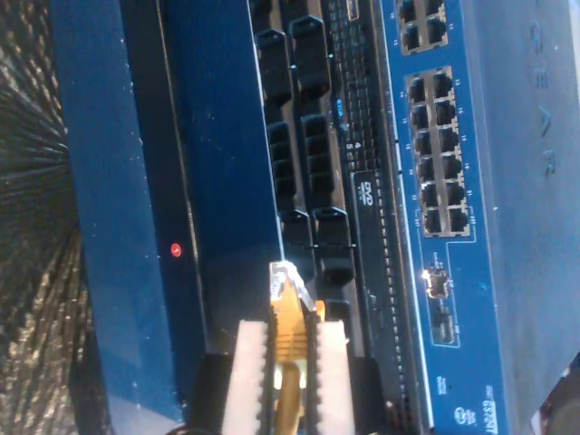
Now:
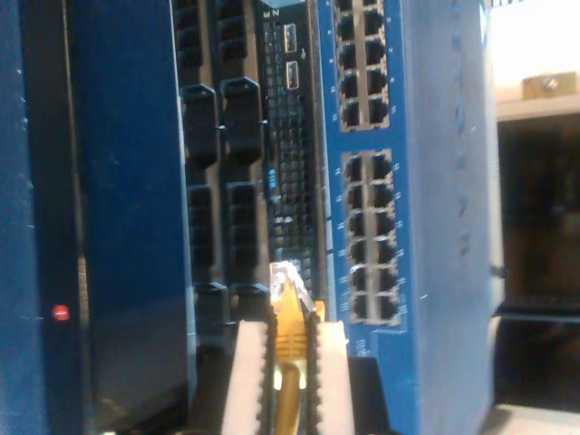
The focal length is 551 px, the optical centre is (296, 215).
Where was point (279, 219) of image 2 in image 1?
[349, 146]
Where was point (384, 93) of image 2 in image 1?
[441, 12]
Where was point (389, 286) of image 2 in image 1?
[457, 200]
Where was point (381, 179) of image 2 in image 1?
[443, 97]
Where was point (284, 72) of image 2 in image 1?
[344, 4]
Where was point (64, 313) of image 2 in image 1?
[177, 250]
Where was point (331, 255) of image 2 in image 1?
[400, 175]
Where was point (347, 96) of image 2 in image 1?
[406, 20]
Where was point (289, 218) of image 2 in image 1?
[358, 144]
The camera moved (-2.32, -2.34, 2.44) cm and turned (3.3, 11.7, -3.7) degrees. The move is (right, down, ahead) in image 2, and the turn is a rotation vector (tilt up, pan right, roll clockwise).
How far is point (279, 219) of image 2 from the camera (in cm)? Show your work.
Match in image 1: (349, 146)
Lens distortion: small
With the camera's turn undone = (349, 146) rotated by (-3.3, -11.7, 3.7) degrees = (239, 178)
Disparity in y = 178 - 219 = -41 px
Pixels from centre = 178 - 215 = -37 px
Depth = (focal length * move down - pixels from centre * move ahead) / disparity = (551 * (-2.34) - (-37) * 2.44) / (-41) = (-1289.34 - (-90.28)) / (-41) = -1199.06 / (-41) = 29.2 cm
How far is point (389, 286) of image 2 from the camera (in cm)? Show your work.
Match in image 1: (457, 200)
Lens distortion: small
With the camera's turn undone = (457, 200) rotated by (-3.3, -11.7, 3.7) degrees = (340, 238)
Disparity in x = 340 - 389 = -49 px
Pixels from centre = 340 - 296 = 44 px
Depth = (focal length * move right - pixels from centre * move ahead) / disparity = (551 * (-2.32) - 44 * 2.44) / (-49) = (-1278.32 - 107.36) / (-49) = -1385.68 / (-49) = 28.3 cm
